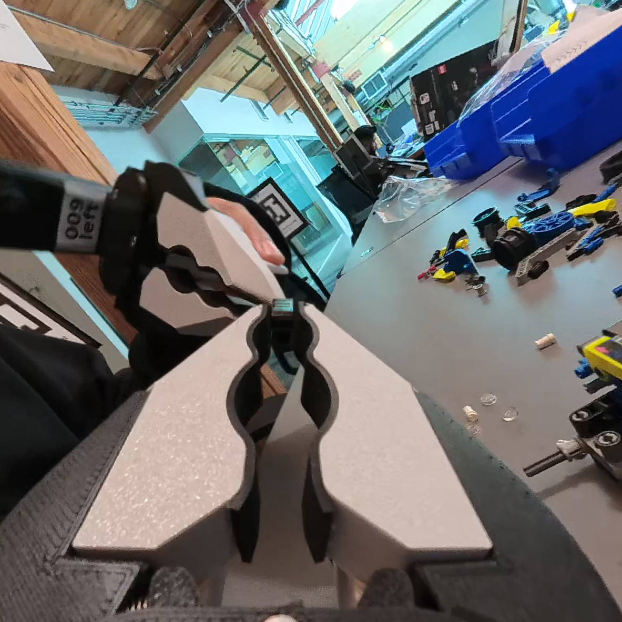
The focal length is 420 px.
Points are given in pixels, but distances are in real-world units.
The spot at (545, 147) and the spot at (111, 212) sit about 48.5 cm from each other.
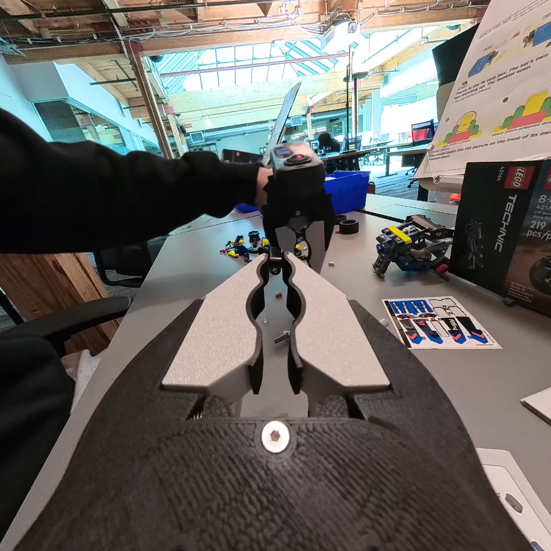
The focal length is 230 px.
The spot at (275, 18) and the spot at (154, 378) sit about 611.4 cm from each other.
